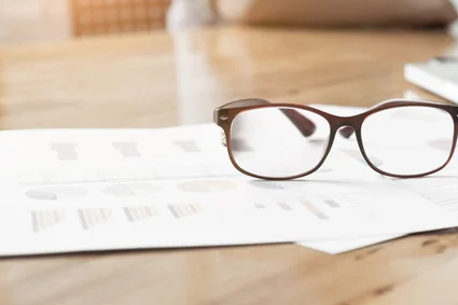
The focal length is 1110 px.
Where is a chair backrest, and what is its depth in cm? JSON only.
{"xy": [119, 5], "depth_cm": 213.6}
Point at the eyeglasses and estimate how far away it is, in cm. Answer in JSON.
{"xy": [317, 130], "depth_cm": 66.7}
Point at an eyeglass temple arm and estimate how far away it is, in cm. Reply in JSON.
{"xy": [289, 113], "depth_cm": 66.7}
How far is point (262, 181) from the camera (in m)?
0.623
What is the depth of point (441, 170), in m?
0.655
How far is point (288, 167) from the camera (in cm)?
64.0
